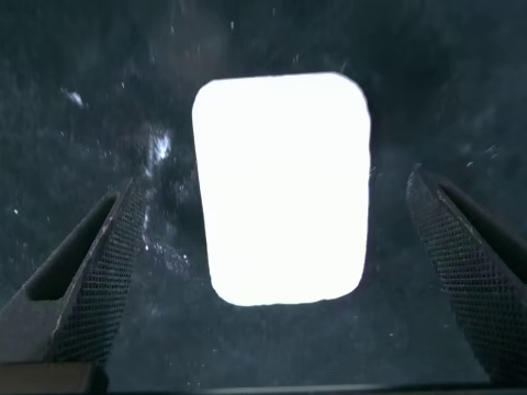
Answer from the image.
Not the length, the width: how wide is the white block at pixel x=281, y=126? (in centimeters)
Answer:
5.7
What's the depth of the white block at pixel x=281, y=126 in this frame? (in centimeters)
Answer:
11.5
